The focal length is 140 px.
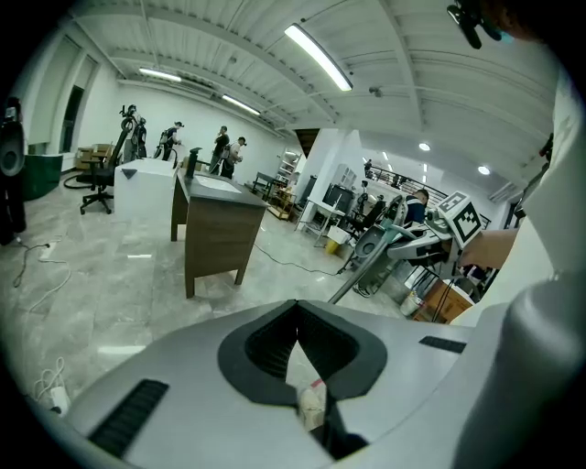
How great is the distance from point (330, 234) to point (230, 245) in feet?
6.65

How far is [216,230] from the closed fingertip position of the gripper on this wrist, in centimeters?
73.7

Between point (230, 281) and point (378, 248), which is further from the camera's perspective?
point (230, 281)

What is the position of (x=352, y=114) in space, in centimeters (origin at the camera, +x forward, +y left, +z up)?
(237.8, -129.5, 260.9)

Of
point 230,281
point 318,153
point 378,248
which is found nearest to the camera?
point 378,248

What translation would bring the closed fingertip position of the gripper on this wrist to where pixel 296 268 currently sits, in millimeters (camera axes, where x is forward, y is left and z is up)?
(1581, -25, -400)

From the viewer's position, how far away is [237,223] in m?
0.79

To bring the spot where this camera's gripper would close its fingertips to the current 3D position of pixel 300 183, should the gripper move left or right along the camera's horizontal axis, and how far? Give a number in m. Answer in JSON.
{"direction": "right", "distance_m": 0.190}

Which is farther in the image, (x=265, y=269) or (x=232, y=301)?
(x=265, y=269)

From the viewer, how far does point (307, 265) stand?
1.87 m

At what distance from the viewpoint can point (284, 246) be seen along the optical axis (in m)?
2.10

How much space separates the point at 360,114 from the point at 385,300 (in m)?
3.56

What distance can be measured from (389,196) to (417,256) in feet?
24.55

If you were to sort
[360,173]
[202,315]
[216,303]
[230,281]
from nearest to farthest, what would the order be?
[202,315]
[216,303]
[230,281]
[360,173]

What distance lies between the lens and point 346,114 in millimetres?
2439

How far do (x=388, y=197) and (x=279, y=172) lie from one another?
5.34 meters

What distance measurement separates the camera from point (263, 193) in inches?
158.89

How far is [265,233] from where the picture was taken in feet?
7.49

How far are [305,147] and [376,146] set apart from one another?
277.6 centimetres

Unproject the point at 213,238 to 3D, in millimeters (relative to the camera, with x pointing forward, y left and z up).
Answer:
(717, 449, -34)

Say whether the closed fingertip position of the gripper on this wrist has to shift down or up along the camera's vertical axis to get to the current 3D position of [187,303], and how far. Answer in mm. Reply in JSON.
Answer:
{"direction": "down", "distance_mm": 424}

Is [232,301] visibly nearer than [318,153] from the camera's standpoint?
Yes

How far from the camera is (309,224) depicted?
10.074ft

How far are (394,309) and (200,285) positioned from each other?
240.2cm

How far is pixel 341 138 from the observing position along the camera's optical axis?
8.454 feet

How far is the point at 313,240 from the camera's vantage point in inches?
114.64

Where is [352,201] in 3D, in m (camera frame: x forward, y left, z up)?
(3.123, -1.422, 0.734)
